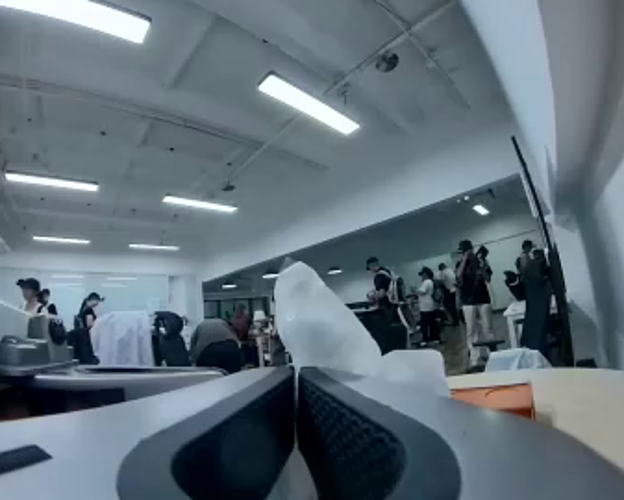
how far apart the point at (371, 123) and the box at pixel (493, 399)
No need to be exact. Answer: approx 3.5 metres
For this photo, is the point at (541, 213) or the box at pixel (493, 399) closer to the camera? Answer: It's the box at pixel (493, 399).
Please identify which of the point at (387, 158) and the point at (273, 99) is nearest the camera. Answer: Closer: the point at (273, 99)
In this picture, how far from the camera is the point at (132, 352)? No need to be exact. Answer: The point at (132, 352) sits about 1.4 metres away.
